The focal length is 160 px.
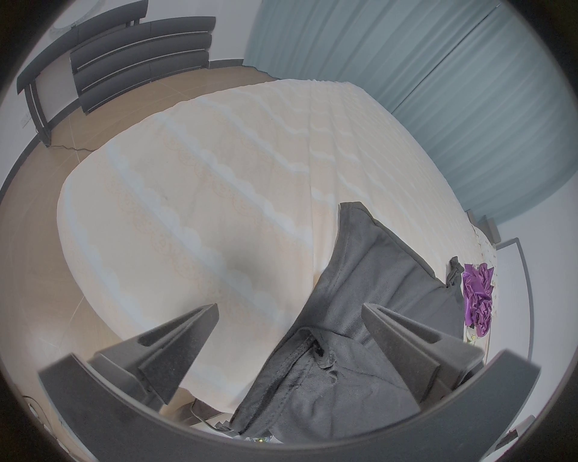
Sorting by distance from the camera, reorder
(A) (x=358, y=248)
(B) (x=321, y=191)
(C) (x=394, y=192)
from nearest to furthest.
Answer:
(A) (x=358, y=248) → (B) (x=321, y=191) → (C) (x=394, y=192)

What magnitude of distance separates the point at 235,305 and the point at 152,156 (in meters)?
0.175

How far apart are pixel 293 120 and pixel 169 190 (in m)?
0.237

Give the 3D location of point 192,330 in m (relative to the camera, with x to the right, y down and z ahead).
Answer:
(-0.048, 0.049, 0.062)

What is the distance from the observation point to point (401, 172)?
1.200 feet

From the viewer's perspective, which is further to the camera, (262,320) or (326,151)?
(326,151)

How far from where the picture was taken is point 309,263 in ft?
0.515

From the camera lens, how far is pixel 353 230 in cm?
18.4

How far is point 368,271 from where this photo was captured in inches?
7.04

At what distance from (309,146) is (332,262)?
0.591ft

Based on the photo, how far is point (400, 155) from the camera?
436mm

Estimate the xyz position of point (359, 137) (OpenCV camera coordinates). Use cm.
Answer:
(18.0, -23.5, 33.9)

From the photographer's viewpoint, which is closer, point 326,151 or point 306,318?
point 306,318

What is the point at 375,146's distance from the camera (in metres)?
0.358

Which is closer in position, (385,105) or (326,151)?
(326,151)

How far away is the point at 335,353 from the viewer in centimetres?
11.4

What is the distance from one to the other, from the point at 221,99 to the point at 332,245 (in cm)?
28.0

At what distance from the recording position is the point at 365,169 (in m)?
0.280

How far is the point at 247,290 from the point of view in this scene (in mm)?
127

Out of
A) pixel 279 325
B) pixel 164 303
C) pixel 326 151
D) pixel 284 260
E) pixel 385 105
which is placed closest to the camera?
pixel 164 303

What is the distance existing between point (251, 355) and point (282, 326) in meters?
0.037

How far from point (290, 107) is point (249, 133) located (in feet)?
0.458

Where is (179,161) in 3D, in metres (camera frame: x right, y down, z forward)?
(-0.117, -0.075, 0.139)
